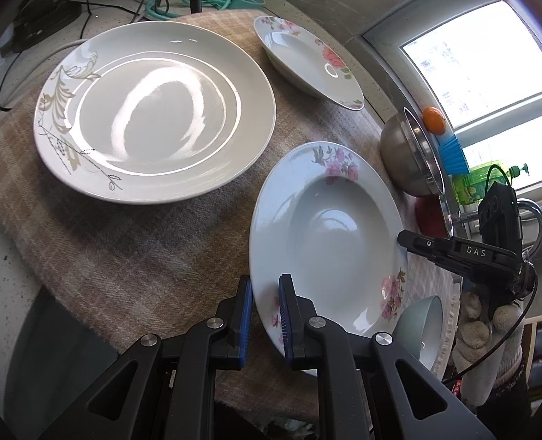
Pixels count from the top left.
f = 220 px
I need to know which of the spot at (185, 94) and the spot at (371, 357) is farther from the camera. Answer: The spot at (185, 94)
Could you estimate how far the spot at (126, 347) is from the camera? (in centimetres) Answer: 9.4 centimetres
What depth does the camera see the spot at (275, 139) at? (in centimetres) Answer: 18.9 centimetres
Relative to the camera, is the spot at (385, 82) nearer than the spot at (189, 320)? Answer: No
Range to the spot at (181, 132)? (in centimetres) Answer: 13.7 centimetres
